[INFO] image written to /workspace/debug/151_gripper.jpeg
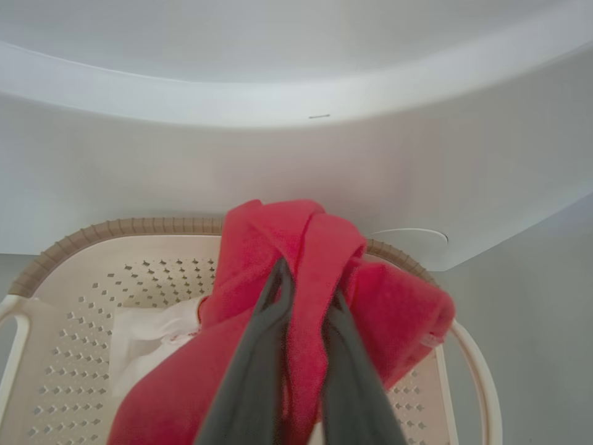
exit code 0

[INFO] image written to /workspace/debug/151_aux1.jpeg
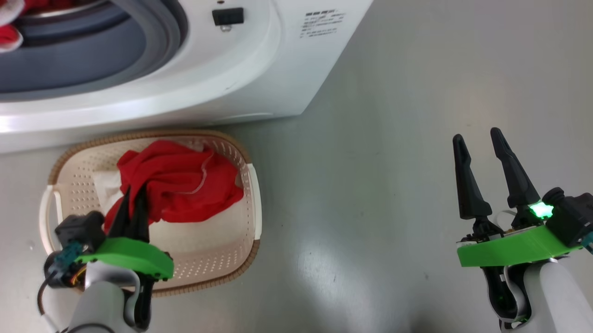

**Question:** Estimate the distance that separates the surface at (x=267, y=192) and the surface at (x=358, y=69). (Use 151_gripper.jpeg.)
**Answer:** 10.3 centimeters

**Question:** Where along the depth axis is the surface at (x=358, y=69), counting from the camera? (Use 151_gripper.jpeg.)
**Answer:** 14.5 centimeters

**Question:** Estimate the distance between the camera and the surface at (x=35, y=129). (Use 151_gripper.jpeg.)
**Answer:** 16.5 centimeters

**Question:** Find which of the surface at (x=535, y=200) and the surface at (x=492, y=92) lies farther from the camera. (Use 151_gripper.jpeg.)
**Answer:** The surface at (x=535, y=200)

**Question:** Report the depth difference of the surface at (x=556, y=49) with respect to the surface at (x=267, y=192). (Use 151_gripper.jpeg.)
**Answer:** -9.0 centimeters

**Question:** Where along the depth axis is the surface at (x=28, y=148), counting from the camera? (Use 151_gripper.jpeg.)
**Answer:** 17.5 centimeters

